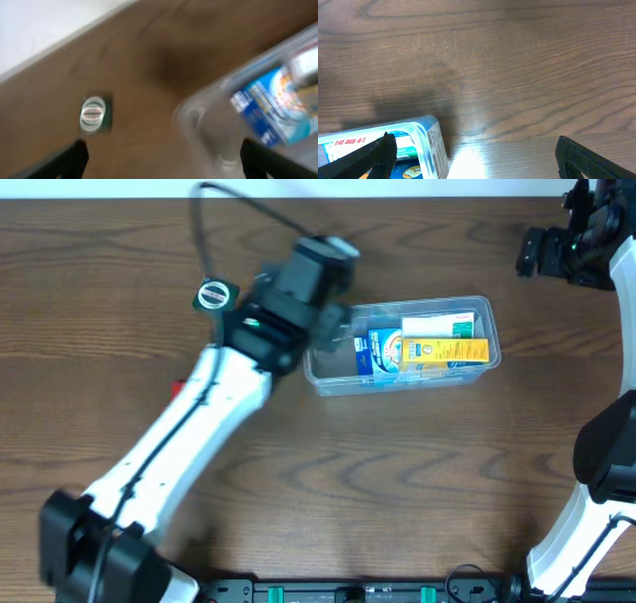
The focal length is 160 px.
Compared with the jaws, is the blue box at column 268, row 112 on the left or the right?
Should be right.

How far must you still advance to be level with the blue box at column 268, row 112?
5.3 inches or so.

